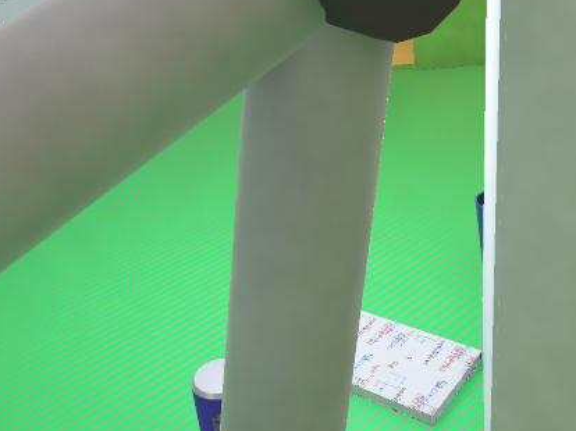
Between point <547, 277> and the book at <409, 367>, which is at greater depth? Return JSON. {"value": "book at <409, 367>"}
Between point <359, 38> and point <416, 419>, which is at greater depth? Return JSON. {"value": "point <416, 419>"}
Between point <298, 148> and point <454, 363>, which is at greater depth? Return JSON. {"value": "point <454, 363>"}
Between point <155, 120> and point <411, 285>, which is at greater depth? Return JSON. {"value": "point <411, 285>"}
